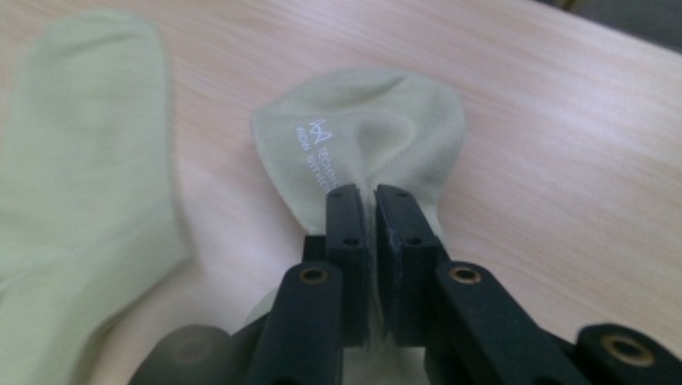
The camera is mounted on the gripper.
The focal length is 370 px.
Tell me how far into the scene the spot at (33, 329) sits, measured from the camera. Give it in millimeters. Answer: Close to 140 mm.
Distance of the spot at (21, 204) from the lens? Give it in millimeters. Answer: 165 mm, roughly.
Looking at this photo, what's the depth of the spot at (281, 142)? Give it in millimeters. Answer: Looks like 159 mm.
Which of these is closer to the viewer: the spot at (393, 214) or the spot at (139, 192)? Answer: It looks like the spot at (393, 214) is nearer.
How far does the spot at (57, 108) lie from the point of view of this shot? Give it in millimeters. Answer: 189 mm or so.
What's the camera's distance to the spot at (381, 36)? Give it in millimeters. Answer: Approximately 217 mm.
